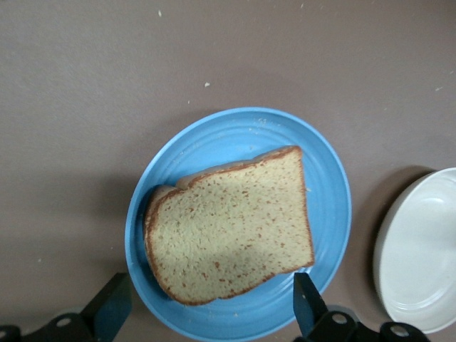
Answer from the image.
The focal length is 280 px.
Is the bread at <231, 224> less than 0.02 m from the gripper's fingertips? no
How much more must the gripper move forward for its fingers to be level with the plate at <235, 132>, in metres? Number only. 0.071
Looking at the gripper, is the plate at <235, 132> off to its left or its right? right
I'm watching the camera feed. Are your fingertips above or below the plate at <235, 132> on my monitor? below
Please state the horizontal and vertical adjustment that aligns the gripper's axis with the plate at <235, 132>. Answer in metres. 0.014 right, then 0.091 up
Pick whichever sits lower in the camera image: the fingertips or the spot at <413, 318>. the spot at <413, 318>
